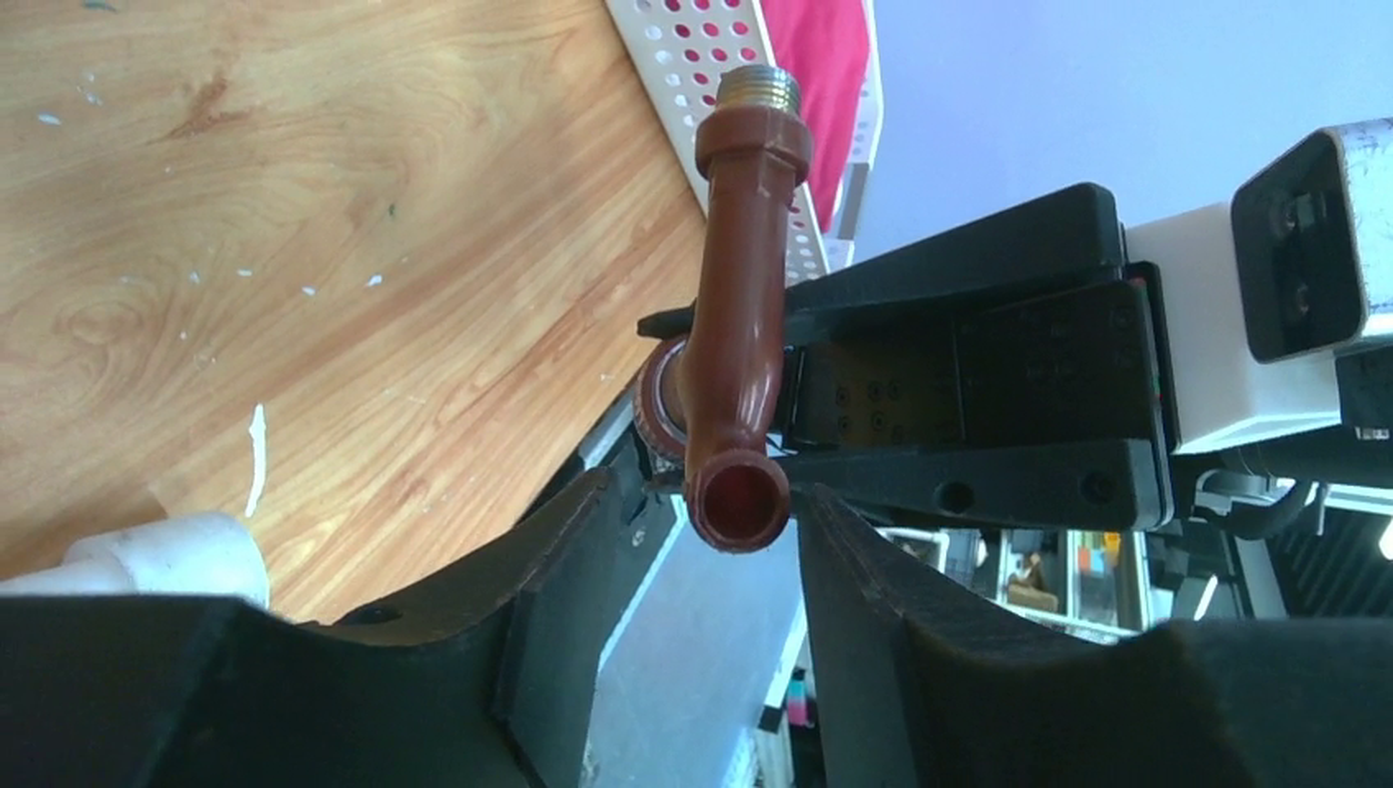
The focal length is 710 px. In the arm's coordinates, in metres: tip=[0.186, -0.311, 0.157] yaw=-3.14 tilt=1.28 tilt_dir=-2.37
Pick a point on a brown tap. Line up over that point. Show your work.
Brown tap: pixel (713, 370)
Spot straight below the gripper: (238, 427)
Gap right in the picture ≈ 0.001 m
Gap up in the picture ≈ 0.025 m
Picture right, in the arm's axes = (cos(yaw), sin(yaw)) = (cos(-3.14), sin(-3.14)) = (-1.000, -0.002)
Picture up, in the arm's axes = (-sin(yaw), cos(yaw)) = (0.002, -1.000)
Move = gap right × picture right + gap up × picture up = 0.001 × (-1.000, -0.002) + 0.025 × (0.002, -1.000) = (-0.001, -0.025) m
New position = tip + move = (0.186, -0.311) + (-0.001, -0.025) = (0.185, -0.336) m
Distance to move = √((-0.001)² + (-0.025)²) = 0.025 m
Lined up before moving (within 0.02 m)? 0.025 ≥ 0.02, so no
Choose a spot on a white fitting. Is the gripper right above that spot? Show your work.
White fitting: pixel (191, 554)
Spot straight below the gripper: (238, 427)
Gap right in the picture ≈ -0.033 m
Gap up in the picture ≈ -0.023 m
Picture right, in the arm's axes = (cos(yaw), sin(yaw)) = (cos(-3.14), sin(-3.14)) = (-1.000, -0.002)
Picture up, in the arm's axes = (-sin(yaw), cos(yaw)) = (0.002, -1.000)
Move = gap right × picture right + gap up × picture up = -0.033 × (-1.000, -0.002) + (-0.023) × (0.002, -1.000) = (0.033, 0.023) m
New position = tip + move = (0.186, -0.311) + (0.033, 0.023) = (0.219, -0.288) m
Distance to move = √(0.033² + 0.023²) = 0.040 m
Lined up (within 0.02 m)? 0.040 ≥ 0.02, so no
